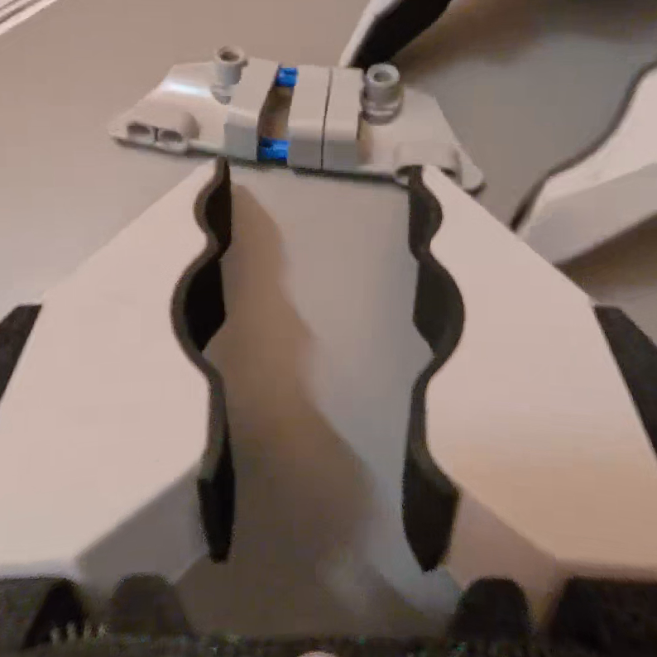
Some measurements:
1. Estimate the distance from the camera to the spot at (363,498).
About 14.7cm
2. camera to the spot at (425,9) distance pls
About 14.3cm
3. Tell me: the spot at (241,331) or the spot at (534,461), which is nearer the camera?
The spot at (534,461)
4. Quick one: depth of the spot at (530,536)?
About 6.9cm
